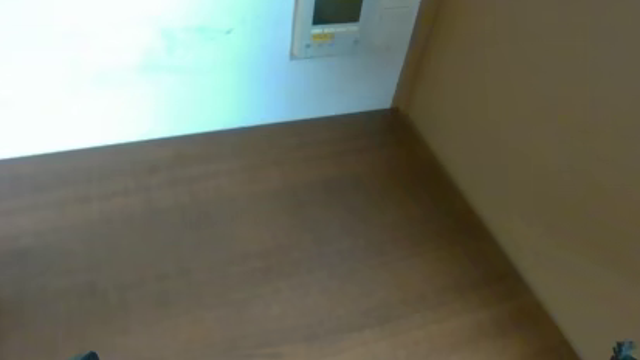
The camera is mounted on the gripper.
is the surface at (402,8) behind the surface at (338,267) depth-wise
True or false? Answer: True.
From this vantage point, how far off is the surface at (566,290)? Tell me briefly. Answer: Depth: 659 mm.
How much farther away does the surface at (479,25) sit than the surface at (231,306)? Tell me briefly. Answer: Looks like 107 mm.
Which of the surface at (507,197) and the surface at (152,353) is the camera farther from? Answer in a sentence. Answer: That's the surface at (507,197).
How far apart, point to point, are the surface at (402,8) and the surface at (338,267)? Tell me briefly. Answer: Best guess: 440 mm.
Say how far the surface at (479,25) is from the surface at (566,290). Answer in a sentence. Answer: I get 405 mm.
